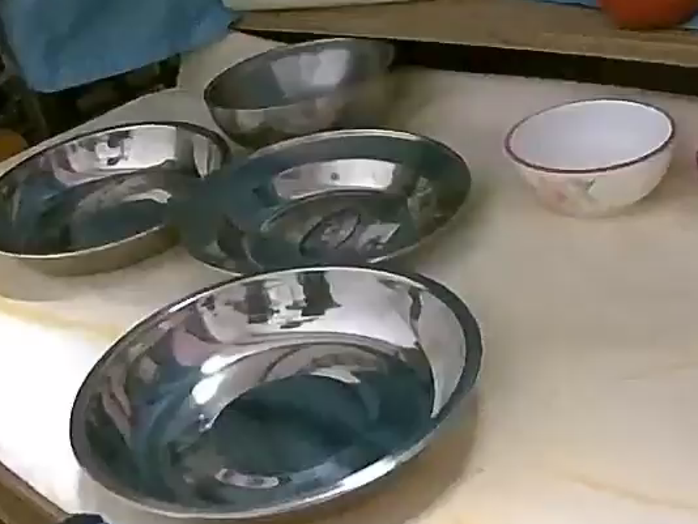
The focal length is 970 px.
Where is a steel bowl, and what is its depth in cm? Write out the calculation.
Pixel: (269, 395)
Endpoints: (70, 431), (480, 359)
Size in pixels = sqrt((480 - 70)**2 + (431 - 359)**2) = 416 px
True size ~ 15.9 cm
Distance = focal length * true size / size in pixels = 970 * 15.9 / 416 = 37.1 cm
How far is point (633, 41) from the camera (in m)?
0.51
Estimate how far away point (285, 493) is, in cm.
34.3
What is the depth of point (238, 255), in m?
0.49
